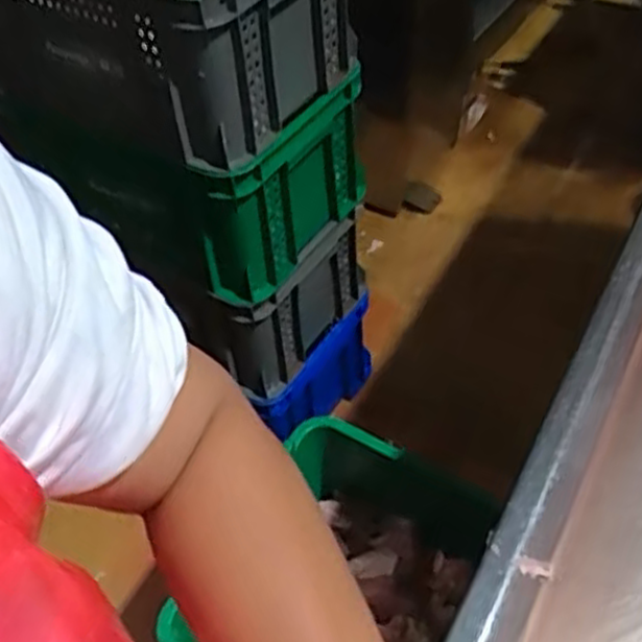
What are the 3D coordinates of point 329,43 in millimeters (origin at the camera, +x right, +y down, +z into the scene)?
(12, -390, 1104)

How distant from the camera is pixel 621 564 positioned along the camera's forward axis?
581 mm

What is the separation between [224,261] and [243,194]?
15.7 cm

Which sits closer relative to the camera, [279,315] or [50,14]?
[50,14]

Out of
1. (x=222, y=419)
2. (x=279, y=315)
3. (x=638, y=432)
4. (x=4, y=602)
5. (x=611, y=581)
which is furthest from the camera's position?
(x=279, y=315)

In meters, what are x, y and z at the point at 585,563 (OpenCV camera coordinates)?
(0.191, 0.174, 0.583)

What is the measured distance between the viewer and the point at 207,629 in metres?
0.366

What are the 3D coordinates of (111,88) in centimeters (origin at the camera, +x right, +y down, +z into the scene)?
(-28.3, -31.5, 107.5)

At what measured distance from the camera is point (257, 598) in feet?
1.125

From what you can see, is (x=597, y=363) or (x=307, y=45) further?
(x=307, y=45)

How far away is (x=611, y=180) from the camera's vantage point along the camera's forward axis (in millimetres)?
2049

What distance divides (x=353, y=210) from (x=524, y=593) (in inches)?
34.62

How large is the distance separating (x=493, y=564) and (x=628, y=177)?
1656 mm

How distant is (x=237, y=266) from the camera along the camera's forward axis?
1180 mm

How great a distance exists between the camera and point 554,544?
23.09 inches

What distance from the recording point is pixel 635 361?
0.702 meters

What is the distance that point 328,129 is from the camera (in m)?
1.211

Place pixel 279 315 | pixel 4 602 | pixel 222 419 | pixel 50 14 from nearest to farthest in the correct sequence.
pixel 4 602, pixel 222 419, pixel 50 14, pixel 279 315

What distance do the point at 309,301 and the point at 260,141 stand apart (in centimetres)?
37.0

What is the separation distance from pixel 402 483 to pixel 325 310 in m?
0.376

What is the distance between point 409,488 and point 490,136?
1236 millimetres

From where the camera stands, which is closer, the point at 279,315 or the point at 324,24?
the point at 324,24

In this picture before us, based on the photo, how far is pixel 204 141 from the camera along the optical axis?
39.91 inches
